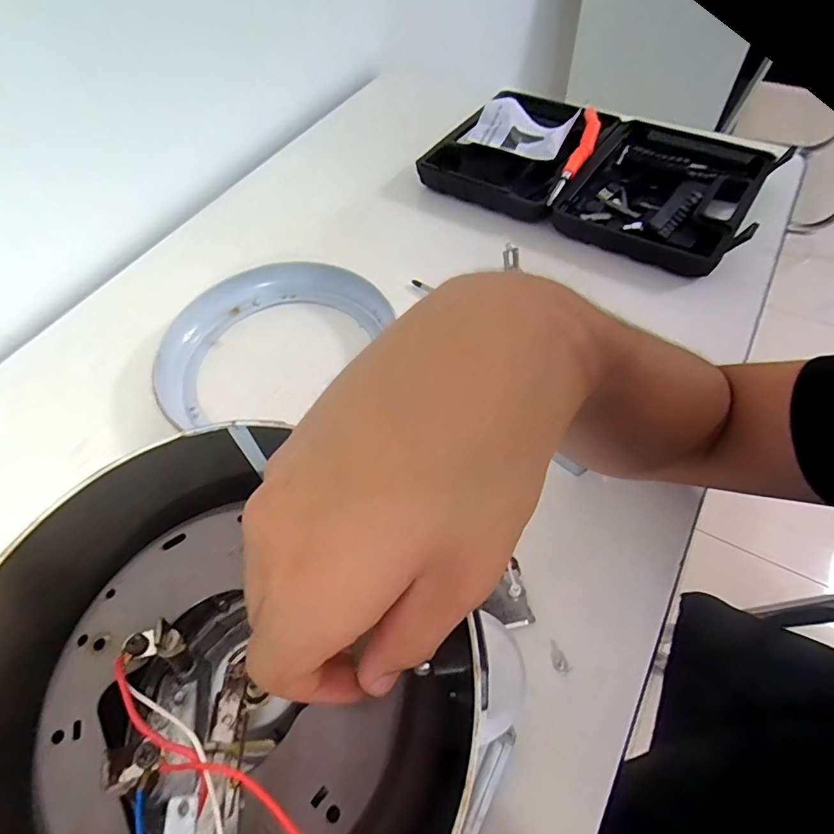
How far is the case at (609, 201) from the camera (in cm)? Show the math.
Endpoints: (421, 156), (759, 225)
Real size ≈ 38.9 cm
Size in the image = sqrt((759 - 421)^2 + (225 - 156)^2) = 345 px
Focal length ≈ 490 px
Distance from the camera = focal length * real size / size in the image = 490 * 38.9 / 345 = 55.2 cm
